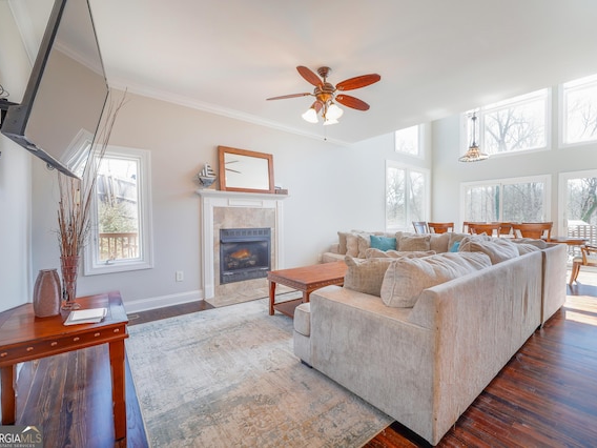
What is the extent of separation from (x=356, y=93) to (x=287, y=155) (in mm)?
1721

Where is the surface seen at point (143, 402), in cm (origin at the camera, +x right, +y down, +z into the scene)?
(-97, 112, 177)

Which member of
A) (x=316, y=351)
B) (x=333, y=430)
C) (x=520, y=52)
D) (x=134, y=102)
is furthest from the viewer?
(x=134, y=102)

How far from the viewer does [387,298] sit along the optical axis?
5.09ft

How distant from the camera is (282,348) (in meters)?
2.39

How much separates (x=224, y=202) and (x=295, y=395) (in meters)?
2.87

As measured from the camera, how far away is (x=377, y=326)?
1.48 meters

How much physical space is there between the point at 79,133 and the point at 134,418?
1.99m

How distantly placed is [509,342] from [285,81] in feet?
10.8

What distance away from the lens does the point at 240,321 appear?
304cm

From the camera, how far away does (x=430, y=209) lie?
7624 millimetres

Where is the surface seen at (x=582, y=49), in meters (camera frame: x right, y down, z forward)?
(2.65, -1.62, 2.41)

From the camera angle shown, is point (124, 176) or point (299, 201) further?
point (299, 201)

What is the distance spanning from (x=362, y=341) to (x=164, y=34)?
288 centimetres

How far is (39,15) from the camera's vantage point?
2.14 metres

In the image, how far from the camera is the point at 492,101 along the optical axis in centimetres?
354

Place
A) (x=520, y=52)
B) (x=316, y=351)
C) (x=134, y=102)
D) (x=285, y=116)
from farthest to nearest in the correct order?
(x=285, y=116)
(x=134, y=102)
(x=520, y=52)
(x=316, y=351)

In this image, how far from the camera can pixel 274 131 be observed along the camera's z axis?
4.62 m

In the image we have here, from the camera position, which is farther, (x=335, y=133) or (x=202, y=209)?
(x=335, y=133)

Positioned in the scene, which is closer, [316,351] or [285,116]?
[316,351]

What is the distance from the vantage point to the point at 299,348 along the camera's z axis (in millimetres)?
2112

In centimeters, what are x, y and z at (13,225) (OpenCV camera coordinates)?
(-211, 1, 215)

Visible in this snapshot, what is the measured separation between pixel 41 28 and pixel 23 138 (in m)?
1.73
